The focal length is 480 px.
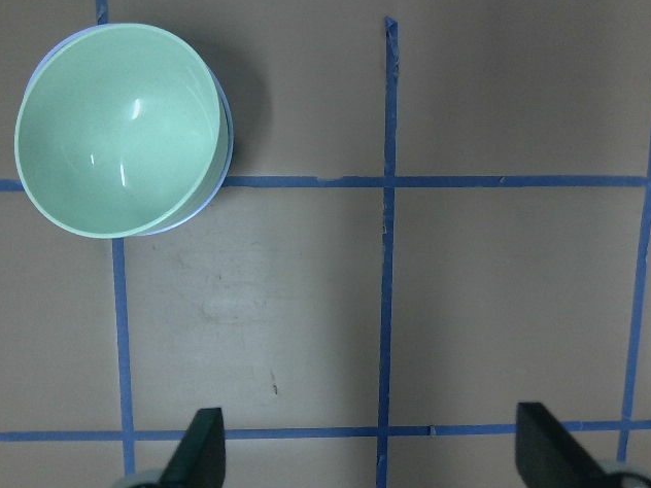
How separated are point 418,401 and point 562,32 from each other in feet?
1.179

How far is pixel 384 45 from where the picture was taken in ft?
1.352

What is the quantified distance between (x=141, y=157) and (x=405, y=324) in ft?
0.918

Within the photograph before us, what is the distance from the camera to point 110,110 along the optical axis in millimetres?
397

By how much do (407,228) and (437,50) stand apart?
0.512 feet

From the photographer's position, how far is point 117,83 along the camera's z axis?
0.387 m

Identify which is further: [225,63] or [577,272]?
[577,272]

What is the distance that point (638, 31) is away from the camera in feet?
1.368

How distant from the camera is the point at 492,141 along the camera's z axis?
1.401ft

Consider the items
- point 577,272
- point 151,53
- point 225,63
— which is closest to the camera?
point 151,53

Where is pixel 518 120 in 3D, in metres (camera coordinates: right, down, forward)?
(0.172, -0.110, 0.425)

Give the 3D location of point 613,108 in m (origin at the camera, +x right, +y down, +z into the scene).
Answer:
(0.259, -0.122, 0.426)

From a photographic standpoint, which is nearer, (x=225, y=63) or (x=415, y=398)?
(x=225, y=63)

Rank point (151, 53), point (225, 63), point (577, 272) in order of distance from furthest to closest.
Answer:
point (577, 272)
point (225, 63)
point (151, 53)

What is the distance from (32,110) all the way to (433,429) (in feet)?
1.431

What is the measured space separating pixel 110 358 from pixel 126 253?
100 millimetres

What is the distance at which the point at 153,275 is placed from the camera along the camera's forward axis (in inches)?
17.08

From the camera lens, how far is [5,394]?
444 mm

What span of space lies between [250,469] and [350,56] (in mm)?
397

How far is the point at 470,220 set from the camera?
1.432 ft

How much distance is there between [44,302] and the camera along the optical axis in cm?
43.3

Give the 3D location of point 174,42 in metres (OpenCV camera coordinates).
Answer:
(-0.108, -0.144, 0.342)
